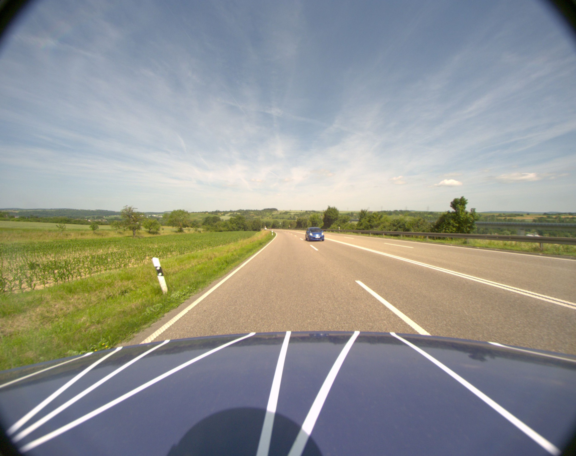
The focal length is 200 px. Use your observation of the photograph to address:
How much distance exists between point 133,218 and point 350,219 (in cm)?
4960

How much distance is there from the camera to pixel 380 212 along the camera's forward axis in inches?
1386

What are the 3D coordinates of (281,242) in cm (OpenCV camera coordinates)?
(-87, 139, 2283)

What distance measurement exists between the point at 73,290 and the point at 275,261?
712 centimetres

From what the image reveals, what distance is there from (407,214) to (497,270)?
21.3 meters

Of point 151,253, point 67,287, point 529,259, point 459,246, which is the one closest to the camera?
point 67,287

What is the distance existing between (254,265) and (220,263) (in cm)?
153

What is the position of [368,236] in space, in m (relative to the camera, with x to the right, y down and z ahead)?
(11.48, 0.89, 29.26)

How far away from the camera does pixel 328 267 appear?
26.7 feet

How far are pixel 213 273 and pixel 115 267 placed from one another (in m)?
6.90

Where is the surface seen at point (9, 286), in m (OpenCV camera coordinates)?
(-9.13, 1.82, 6.59)

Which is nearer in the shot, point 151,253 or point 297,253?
point 297,253

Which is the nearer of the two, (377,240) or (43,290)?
(43,290)

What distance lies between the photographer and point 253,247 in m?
17.2

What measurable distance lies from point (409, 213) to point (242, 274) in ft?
84.7

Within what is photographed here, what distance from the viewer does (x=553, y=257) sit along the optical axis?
9.01 meters

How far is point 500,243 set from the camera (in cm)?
1404

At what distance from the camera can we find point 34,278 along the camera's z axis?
8.03 meters

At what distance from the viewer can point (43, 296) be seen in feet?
19.0

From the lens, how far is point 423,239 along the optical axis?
69.2 ft

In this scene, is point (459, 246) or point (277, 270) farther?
point (459, 246)

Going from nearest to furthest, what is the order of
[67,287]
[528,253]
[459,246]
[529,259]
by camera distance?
[67,287] → [529,259] → [528,253] → [459,246]

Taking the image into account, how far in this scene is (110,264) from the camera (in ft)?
39.9
